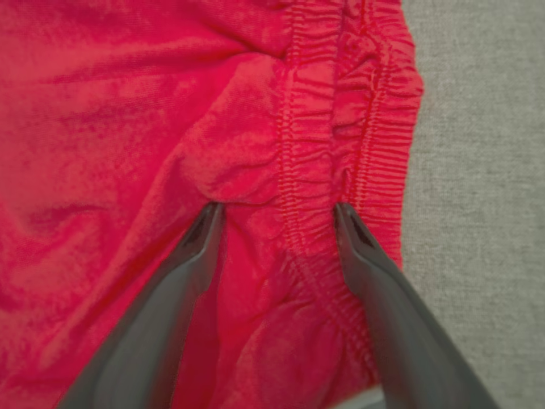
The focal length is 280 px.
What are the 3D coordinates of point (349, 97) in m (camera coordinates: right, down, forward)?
(0.027, -0.037, 0.095)

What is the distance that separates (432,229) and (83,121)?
4.61 inches

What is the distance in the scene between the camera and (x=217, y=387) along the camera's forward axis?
0.289 ft

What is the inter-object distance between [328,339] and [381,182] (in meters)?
0.05

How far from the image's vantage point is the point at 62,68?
0.08 meters

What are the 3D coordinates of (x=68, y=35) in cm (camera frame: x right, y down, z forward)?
(-6.2, -5.2, 7.9)

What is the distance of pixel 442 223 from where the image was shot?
9.2 cm

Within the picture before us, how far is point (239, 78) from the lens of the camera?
3.51 inches

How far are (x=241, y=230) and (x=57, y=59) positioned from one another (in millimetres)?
78

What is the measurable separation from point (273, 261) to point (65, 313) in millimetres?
72

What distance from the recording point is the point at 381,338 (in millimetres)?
68

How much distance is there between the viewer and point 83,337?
89 millimetres

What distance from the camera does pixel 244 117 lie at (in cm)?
9.0

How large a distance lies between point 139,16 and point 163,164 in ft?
0.15

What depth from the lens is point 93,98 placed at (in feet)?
0.27

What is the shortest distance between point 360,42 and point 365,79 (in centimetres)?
1.4

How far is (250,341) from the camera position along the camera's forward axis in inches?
3.50

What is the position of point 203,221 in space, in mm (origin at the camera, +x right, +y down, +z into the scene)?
(-23, 5, 91)
